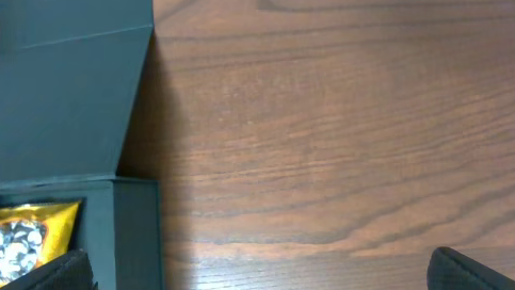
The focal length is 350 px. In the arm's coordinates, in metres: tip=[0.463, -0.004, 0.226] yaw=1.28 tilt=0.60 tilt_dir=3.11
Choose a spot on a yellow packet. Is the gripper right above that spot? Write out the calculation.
Yellow packet: pixel (27, 229)
Going straight down, the gripper lands at: (298, 222)
Gap right in the picture ≈ -0.258 m
Gap up in the picture ≈ -0.010 m
Picture right, in the arm's axes = (cos(yaw), sin(yaw)) = (cos(1.28), sin(1.28)) = (0.287, 0.958)
Picture up, in the arm's axes = (-sin(yaw), cos(yaw)) = (-0.958, 0.287)
Move = gap right * picture right + gap up * picture up = -0.258 * (0.287, 0.958) + (-0.010) * (-0.958, 0.287) = (-0.064, -0.250) m
New position = tip + move = (0.463, -0.004) + (-0.064, -0.250) = (0.399, -0.254) m
Distance to move = sqrt((-0.064)^2 + (-0.250)^2) = 0.258 m
Lined up (within 0.02 m)? 0.258 >= 0.02, so no
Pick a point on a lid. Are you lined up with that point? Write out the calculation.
Lid: pixel (36, 130)
Going straight down, the gripper lands at: (298, 222)
Gap right in the picture ≈ -0.234 m
Gap up in the picture ≈ 0.081 m
Picture right, in the arm's axes = (cos(yaw), sin(yaw)) = (cos(1.28), sin(1.28)) = (0.287, 0.958)
Picture up, in the arm's axes = (-sin(yaw), cos(yaw)) = (-0.958, 0.287)
Move = gap right * picture right + gap up * picture up = -0.234 * (0.287, 0.958) + 0.081 * (-0.958, 0.287) = (-0.145, -0.201) m
New position = tip + move = (0.463, -0.004) + (-0.145, -0.201) = (0.318, -0.205) m
Distance to move = sqrt((-0.145)^2 + (-0.201)^2) = 0.248 m
Lined up (within 0.02 m)? 0.248 >= 0.02, so no
